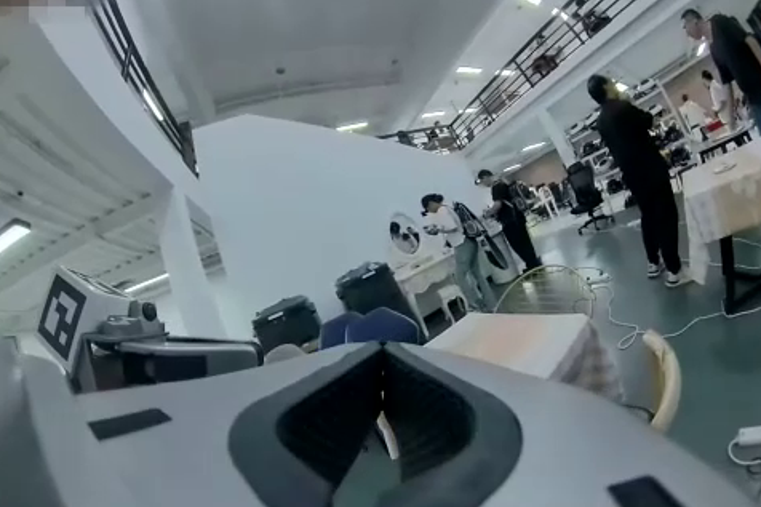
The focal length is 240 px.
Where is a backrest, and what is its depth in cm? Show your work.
Location: (382, 323)
Edge pixels: (351, 324), (416, 326)
Size in pixels = √((416 − 351)² + (326 − 324)²) = 65 px
Real size ≈ 38.4 cm
Distance = focal length × real size / size in pixels = 240 × 38.4 / 65 = 141.8 cm
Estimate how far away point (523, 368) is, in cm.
56.8
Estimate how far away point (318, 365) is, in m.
0.086
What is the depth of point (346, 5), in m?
3.599
